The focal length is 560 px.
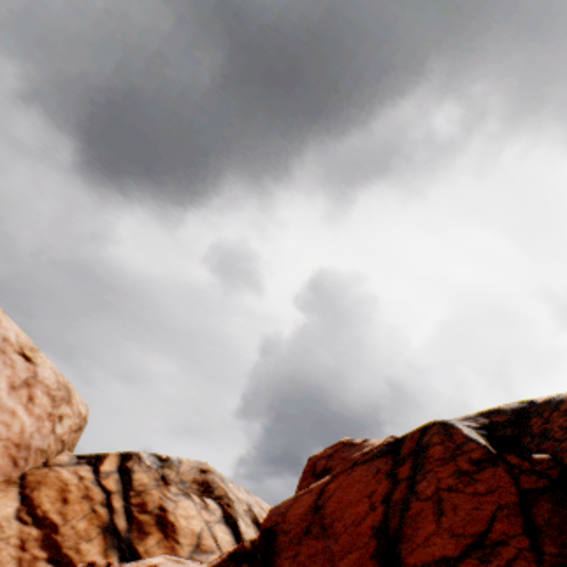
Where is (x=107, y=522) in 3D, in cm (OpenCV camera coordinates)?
(-1174, 1600, 3534)

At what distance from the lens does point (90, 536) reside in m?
34.0

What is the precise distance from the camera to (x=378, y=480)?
50.7 ft

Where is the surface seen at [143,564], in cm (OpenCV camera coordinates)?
(-478, 955, 1804)

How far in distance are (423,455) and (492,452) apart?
71.0 inches

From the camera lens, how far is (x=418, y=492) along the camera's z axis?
13.9 meters

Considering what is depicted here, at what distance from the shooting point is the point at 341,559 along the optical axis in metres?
13.8

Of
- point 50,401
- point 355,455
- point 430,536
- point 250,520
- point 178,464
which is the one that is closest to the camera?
point 430,536

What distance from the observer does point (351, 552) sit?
13.7 meters

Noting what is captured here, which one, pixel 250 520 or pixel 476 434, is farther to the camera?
pixel 250 520

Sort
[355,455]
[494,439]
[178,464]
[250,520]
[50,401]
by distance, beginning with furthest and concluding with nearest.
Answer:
[178,464] → [250,520] → [50,401] → [355,455] → [494,439]

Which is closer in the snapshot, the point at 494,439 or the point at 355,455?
the point at 494,439

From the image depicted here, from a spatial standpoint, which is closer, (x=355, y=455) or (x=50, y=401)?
(x=355, y=455)

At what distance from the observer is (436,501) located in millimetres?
13143

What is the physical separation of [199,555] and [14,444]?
1524 cm

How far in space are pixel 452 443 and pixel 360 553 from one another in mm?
3570

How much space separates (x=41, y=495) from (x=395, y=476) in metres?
29.9

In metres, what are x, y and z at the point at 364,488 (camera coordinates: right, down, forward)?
(2.10, 5.61, 15.43)

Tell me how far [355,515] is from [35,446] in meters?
32.1

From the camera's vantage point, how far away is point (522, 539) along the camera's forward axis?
37.1 feet

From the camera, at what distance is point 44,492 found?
36.1 metres

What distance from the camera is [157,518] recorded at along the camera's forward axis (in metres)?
36.8

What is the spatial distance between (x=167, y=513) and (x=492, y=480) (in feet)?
99.0
